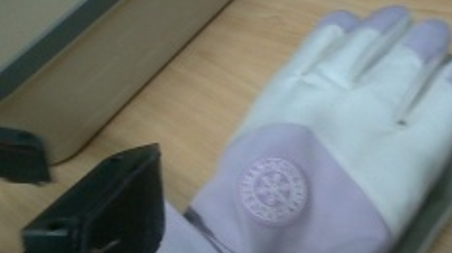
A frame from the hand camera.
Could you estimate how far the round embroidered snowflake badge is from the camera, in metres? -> around 0.176 m
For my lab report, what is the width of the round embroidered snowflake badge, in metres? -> around 0.028 m
